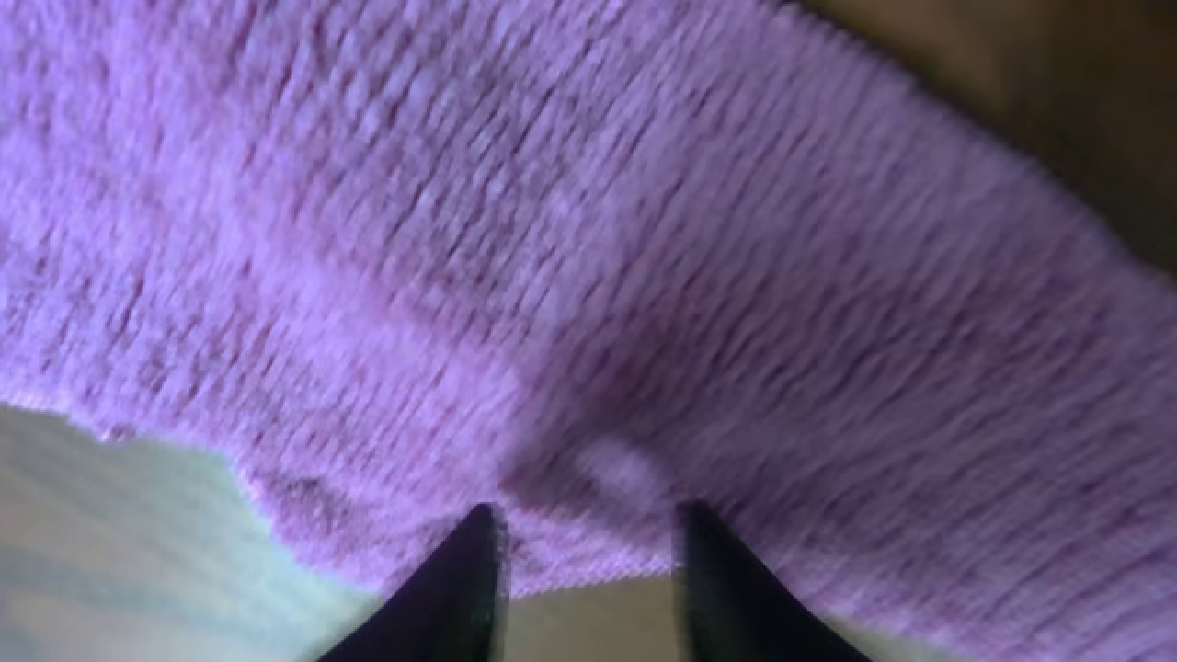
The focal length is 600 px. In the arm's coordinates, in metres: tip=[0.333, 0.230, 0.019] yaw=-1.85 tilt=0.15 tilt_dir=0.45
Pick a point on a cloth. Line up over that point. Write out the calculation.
Cloth: pixel (582, 263)
Spot straight below the gripper: (589, 500)
Error right in the image ≈ -0.002 m
Error up in the image ≈ 0.043 m
Image right, in the arm's axes = (cos(yaw), sin(yaw)) = (cos(-1.85), sin(-1.85)) = (-0.276, -0.961)
Image up, in the arm's axes = (-sin(yaw), cos(yaw)) = (0.961, -0.276)
Move = error right × image right + error up × image up = -0.002 × (-0.276, -0.961) + 0.043 × (0.961, -0.276) = (0.042, -0.010) m
New position = tip + move = (0.333, 0.230) + (0.042, -0.010) = (0.375, 0.220) m
Length of the move = √(0.042² + (-0.010)²) = 0.043 m
Lined up before the move (within 0.02 m)? 0.043 ≥ 0.02, so no
